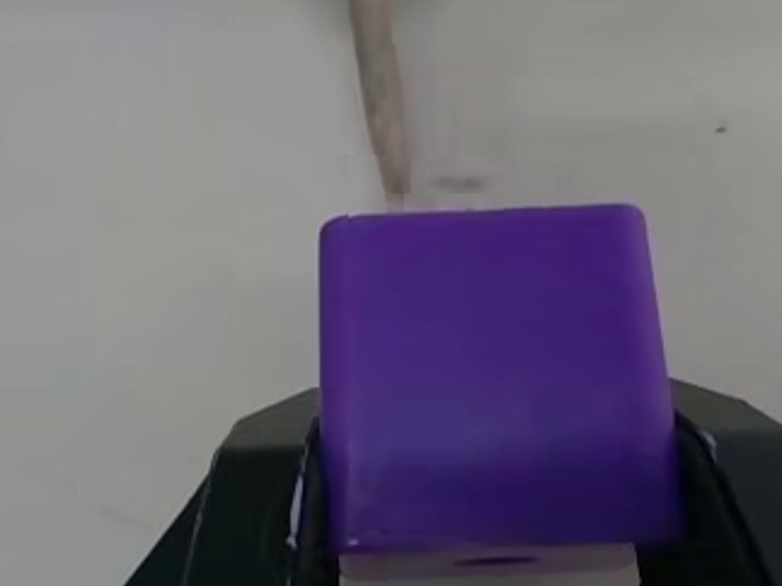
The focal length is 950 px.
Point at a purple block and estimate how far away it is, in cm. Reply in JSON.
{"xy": [497, 398], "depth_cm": 7.6}
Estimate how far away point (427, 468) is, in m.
0.075
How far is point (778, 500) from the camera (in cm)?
6.8
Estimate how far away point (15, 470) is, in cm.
11.0
